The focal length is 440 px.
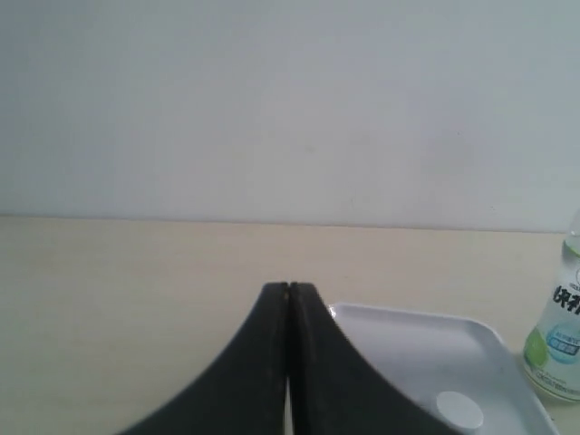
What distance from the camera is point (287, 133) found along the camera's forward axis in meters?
0.649

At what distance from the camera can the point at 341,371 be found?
0.251 feet

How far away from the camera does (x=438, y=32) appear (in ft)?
1.999

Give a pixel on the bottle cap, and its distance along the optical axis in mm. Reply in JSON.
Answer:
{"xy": [459, 410], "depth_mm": 373}

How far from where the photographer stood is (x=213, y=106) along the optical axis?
0.618 m

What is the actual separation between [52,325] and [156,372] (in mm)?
128

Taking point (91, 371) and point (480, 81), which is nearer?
point (91, 371)

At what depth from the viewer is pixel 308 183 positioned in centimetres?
69.0

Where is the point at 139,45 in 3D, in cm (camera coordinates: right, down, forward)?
(-18.9, -19.3, 57.1)

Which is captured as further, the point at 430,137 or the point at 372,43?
the point at 430,137

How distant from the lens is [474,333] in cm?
49.5

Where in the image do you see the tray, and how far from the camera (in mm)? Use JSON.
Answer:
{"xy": [399, 340], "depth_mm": 473}

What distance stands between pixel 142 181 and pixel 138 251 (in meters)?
0.113

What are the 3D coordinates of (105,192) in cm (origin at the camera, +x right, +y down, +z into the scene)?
(-26.7, -0.7, 65.6)

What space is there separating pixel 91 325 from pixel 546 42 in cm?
68.6

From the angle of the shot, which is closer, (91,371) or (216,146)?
(91,371)

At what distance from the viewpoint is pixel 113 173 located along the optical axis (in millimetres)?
644

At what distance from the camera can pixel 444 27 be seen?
23.92 inches

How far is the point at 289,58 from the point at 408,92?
0.590ft
